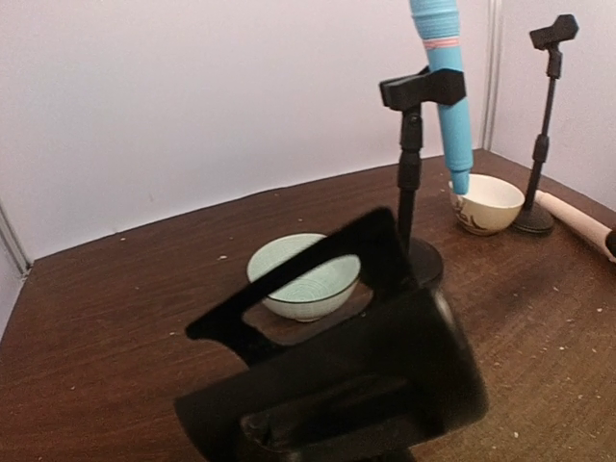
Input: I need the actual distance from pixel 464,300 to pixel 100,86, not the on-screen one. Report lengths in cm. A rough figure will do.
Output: 63 centimeters.
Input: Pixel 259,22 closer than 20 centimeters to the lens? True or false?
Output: False.
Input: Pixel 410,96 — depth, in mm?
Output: 269 millimeters.
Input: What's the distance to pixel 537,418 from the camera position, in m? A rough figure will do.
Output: 0.21 meters.
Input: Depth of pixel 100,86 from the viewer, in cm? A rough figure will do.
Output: 42 centimeters.
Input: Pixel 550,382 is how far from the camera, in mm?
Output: 232 millimeters.
